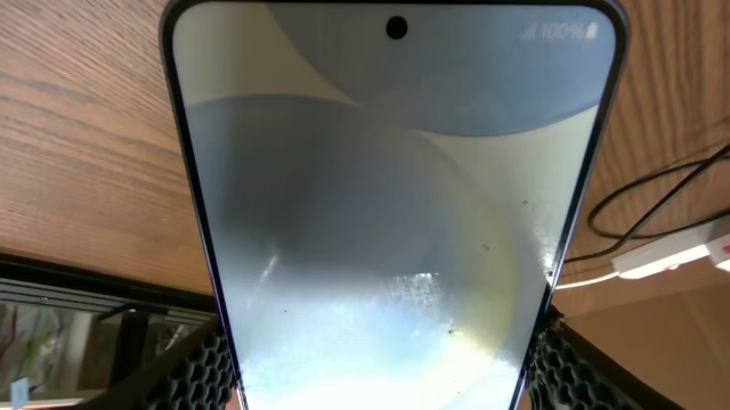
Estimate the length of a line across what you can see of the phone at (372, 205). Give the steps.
Actual size: about 7.4 cm
Edges: (195, 205), (578, 205)
Size in the image = 578 - 195 = 383 px
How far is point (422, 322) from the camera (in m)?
0.085
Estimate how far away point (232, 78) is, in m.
0.061
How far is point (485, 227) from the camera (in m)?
0.073
